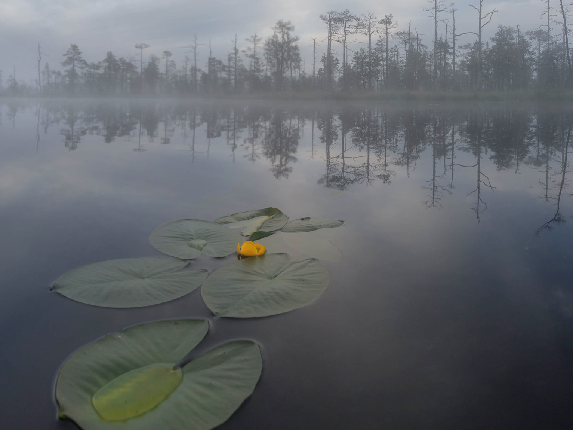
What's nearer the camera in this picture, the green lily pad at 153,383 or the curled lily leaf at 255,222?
green lily pad
